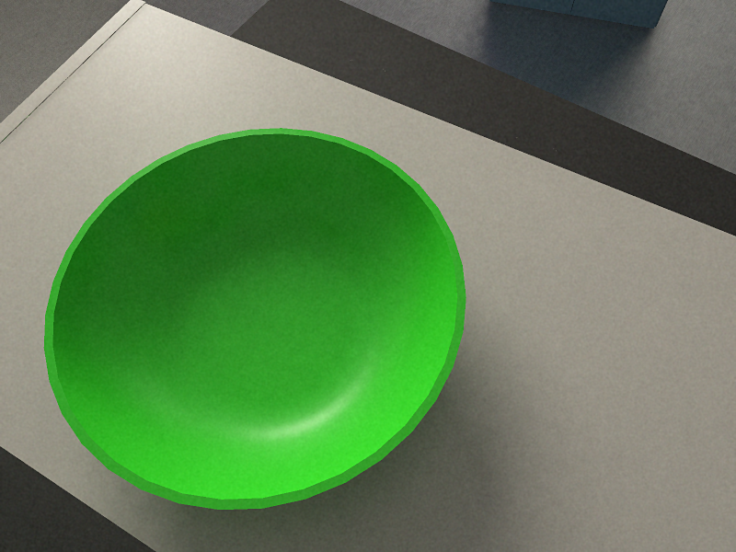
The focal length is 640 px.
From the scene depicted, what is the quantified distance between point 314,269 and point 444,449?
89 mm

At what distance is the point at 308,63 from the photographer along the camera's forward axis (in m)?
1.093

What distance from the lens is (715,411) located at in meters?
0.235

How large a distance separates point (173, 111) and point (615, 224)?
213mm

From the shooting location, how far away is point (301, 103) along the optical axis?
0.313m

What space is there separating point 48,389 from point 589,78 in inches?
91.74

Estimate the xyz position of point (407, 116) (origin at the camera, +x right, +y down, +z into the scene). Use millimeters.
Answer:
(19, -76, 307)

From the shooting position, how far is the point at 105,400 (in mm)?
222

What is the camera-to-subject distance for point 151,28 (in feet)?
1.123

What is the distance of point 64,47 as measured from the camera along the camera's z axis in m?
2.437

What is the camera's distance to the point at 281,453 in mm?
221

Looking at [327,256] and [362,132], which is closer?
[327,256]

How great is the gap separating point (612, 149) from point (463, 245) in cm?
80.7

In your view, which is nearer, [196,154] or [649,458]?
[649,458]

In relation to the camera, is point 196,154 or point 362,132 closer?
point 196,154

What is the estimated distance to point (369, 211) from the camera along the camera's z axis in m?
0.260

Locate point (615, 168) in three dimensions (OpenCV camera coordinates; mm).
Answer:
(373, -161, 966)
